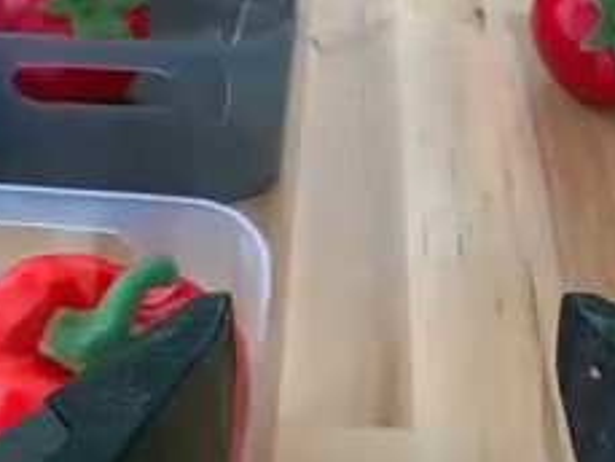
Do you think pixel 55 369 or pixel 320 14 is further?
pixel 320 14

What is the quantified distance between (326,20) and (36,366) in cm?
29.0

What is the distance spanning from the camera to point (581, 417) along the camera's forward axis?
9.6 cm

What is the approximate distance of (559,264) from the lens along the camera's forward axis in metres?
0.326

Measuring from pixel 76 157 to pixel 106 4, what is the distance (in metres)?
0.060

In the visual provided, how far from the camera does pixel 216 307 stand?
0.100 metres

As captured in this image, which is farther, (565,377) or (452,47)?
(452,47)

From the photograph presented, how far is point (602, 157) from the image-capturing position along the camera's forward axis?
0.367 m

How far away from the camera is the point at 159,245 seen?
0.234 meters

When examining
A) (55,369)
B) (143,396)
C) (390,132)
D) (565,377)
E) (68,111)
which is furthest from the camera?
(390,132)

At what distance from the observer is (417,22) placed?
17.13 inches

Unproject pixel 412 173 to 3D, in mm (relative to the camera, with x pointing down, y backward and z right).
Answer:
(-24, -359, 43)

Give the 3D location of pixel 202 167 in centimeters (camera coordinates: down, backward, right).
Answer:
(-2.4, -33.4, -4.0)

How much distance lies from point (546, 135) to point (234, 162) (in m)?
0.139

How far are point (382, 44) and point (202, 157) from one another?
0.442 ft

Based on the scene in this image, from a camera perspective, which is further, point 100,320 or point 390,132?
point 390,132

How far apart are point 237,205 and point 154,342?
0.258 m

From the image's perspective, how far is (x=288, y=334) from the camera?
0.992ft

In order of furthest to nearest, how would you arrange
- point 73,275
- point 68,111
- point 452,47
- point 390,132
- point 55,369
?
point 452,47 → point 390,132 → point 68,111 → point 73,275 → point 55,369

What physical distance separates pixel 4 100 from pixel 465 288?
0.587 ft

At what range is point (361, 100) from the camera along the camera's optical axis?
0.391 metres

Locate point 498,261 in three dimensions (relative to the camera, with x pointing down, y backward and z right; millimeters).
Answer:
(11, -327, 72)

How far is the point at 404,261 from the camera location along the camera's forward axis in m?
0.326
